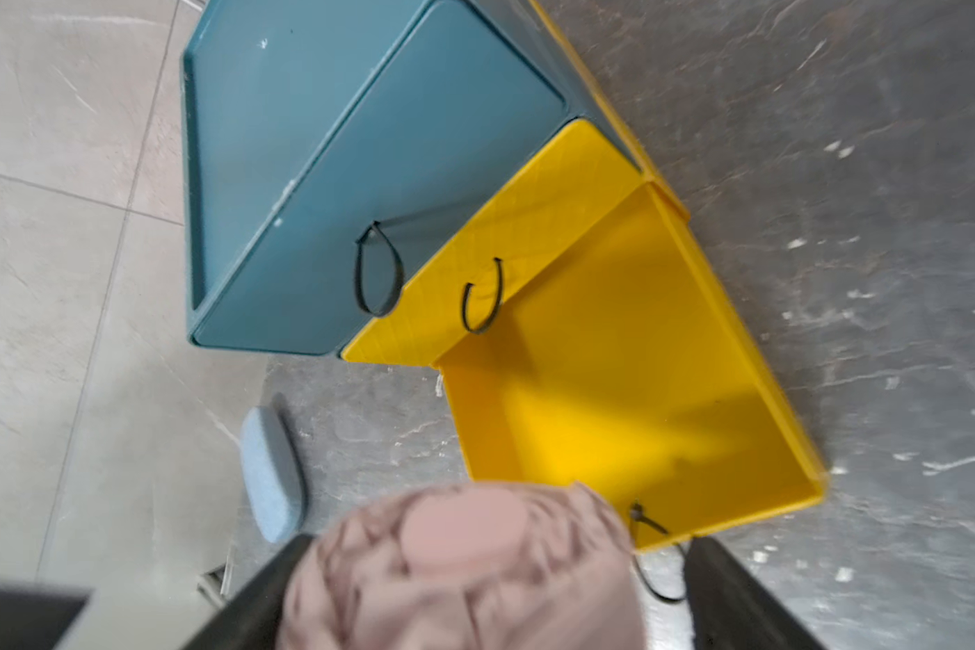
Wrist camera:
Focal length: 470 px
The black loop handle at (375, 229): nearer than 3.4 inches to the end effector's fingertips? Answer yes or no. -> No.
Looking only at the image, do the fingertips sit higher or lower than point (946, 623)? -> Higher.
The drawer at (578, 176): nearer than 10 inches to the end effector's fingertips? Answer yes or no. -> Yes.
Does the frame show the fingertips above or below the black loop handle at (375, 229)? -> Below.
